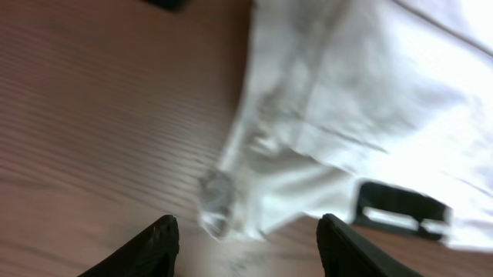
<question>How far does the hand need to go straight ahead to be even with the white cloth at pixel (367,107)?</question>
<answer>10.6 cm</answer>
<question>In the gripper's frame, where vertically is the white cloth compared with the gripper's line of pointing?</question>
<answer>1.2 cm up</answer>
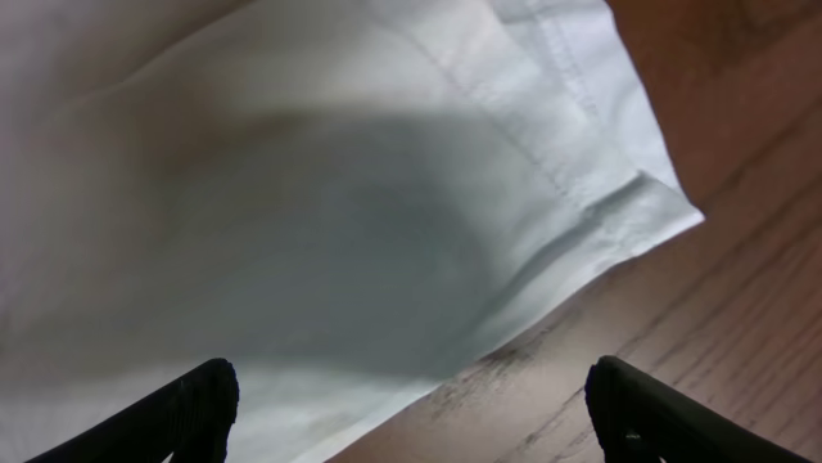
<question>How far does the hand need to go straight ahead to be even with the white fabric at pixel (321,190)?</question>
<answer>4.8 cm</answer>
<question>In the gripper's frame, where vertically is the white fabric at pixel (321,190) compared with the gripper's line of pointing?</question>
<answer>2.8 cm up</answer>
